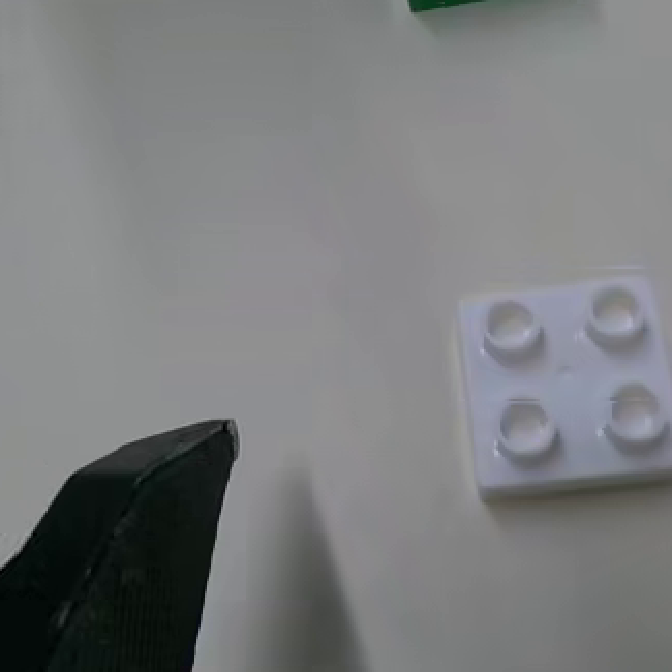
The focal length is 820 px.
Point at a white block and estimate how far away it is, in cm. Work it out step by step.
Pixel: (575, 389)
Edges: (466, 403), (670, 373)
Apparent size = √((670 - 466)² + (403 - 373)²) = 206 px
True size ≈ 3.1 cm
Distance = focal length · true size / apparent size = 820 · 3.1 / 206 = 12.3 cm
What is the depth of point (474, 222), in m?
0.141
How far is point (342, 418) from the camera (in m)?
0.130
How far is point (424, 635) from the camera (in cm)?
11.7
